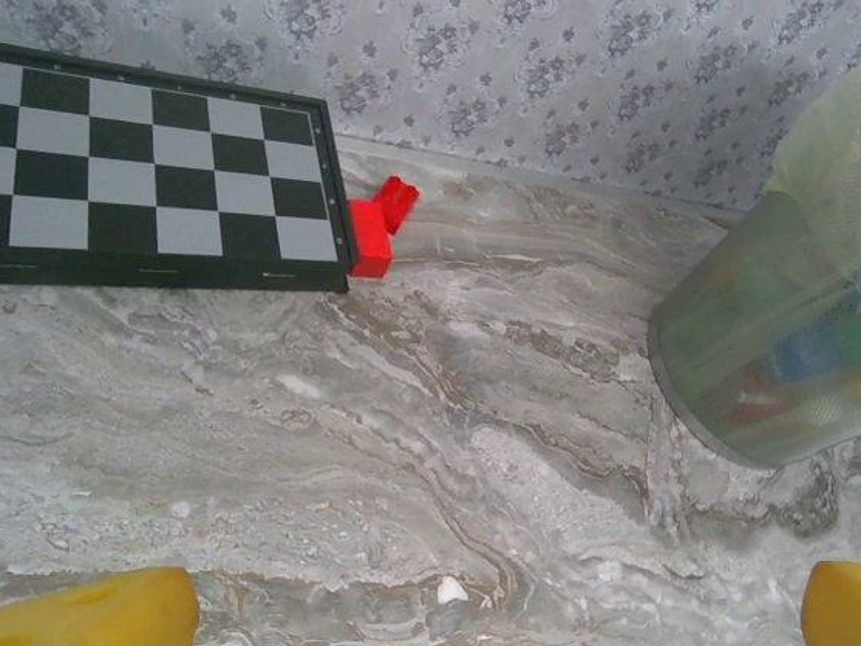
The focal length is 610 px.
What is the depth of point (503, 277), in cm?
58.0
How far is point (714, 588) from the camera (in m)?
0.504
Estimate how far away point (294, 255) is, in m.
0.443
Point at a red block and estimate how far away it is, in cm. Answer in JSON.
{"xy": [365, 212], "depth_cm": 50.6}
